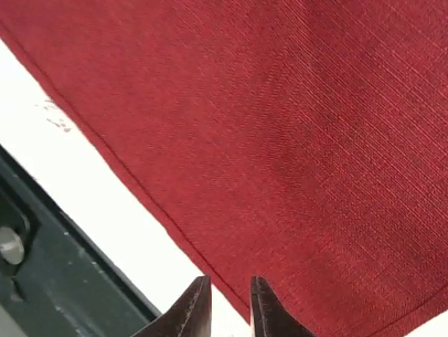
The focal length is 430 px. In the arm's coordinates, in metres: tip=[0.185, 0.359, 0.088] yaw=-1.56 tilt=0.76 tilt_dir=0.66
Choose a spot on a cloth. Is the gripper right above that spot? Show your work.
Cloth: at (359, 134)
Where the gripper would land: (308, 233)
Gap right in the image ≈ 0.022 m
Gap up in the image ≈ 0.048 m
Image right, in the arm's axes = (cos(yaw), sin(yaw)) = (cos(-1.56), sin(-1.56)) = (0.011, -1.000)
Image up, in the arm's axes = (-sin(yaw), cos(yaw)) = (1.000, 0.011)
Move = gap right × image right + gap up × image up = 0.022 × (0.011, -1.000) + 0.048 × (1.000, 0.011) = (0.048, -0.021) m
Goal = tip + move = (0.185, 0.359) + (0.048, -0.021) = (0.233, 0.338) m
Distance to move = √(0.048² + (-0.021)²) = 0.052 m
Lined up (within 0.02 m)? 0.052 ≥ 0.02, so no
